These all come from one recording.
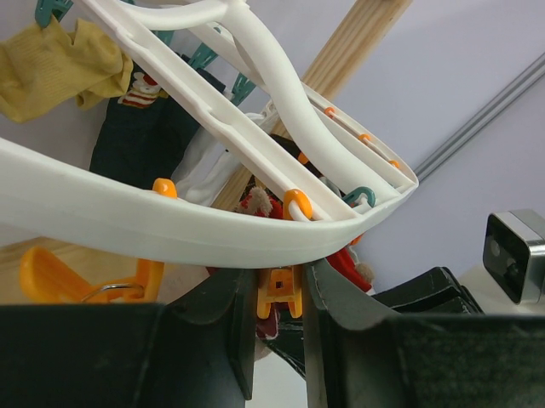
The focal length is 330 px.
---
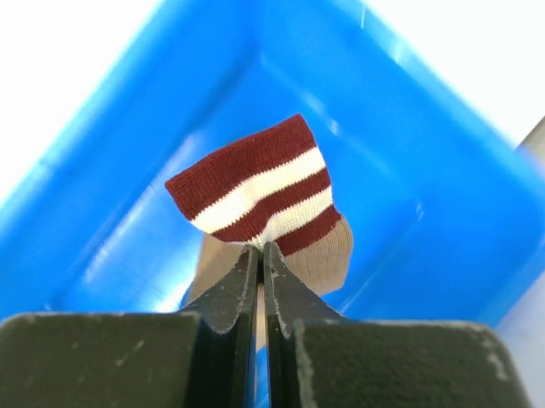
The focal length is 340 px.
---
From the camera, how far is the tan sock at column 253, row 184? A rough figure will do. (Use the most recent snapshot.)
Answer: approx. 135 mm
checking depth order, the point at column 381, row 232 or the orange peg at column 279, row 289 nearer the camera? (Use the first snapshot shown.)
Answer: the orange peg at column 279, row 289
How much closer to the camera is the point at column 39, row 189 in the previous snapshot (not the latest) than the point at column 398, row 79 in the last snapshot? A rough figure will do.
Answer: 166 mm
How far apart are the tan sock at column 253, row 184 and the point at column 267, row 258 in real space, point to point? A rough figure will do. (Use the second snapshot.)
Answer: approx. 30 mm
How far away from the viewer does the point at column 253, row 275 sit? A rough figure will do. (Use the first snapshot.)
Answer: approx. 122 mm
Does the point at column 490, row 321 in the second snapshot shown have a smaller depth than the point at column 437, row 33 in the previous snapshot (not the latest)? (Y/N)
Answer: Y
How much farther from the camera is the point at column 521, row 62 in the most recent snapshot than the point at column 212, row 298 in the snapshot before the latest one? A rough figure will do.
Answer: 279 mm
